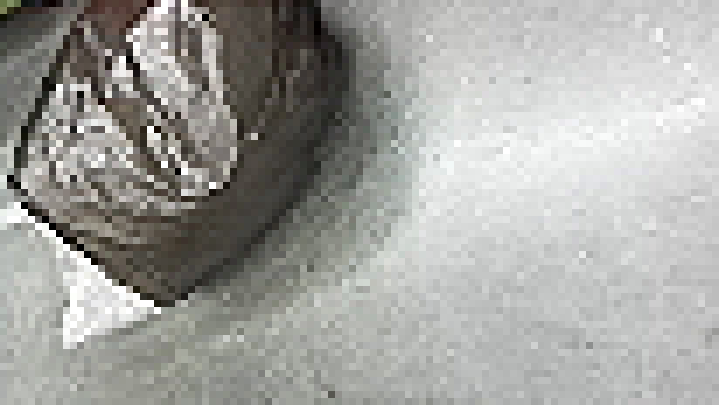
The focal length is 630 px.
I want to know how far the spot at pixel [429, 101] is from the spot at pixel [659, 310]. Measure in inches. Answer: 10.8 in or so.
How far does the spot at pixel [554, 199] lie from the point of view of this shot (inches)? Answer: Looks like 22.2 in.
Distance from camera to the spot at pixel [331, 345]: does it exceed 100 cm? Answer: no
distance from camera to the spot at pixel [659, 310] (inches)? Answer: 20.2 in or so.
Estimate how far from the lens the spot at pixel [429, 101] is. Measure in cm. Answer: Somewhere near 63.3 cm.
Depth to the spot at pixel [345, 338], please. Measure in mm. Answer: Close to 630 mm.
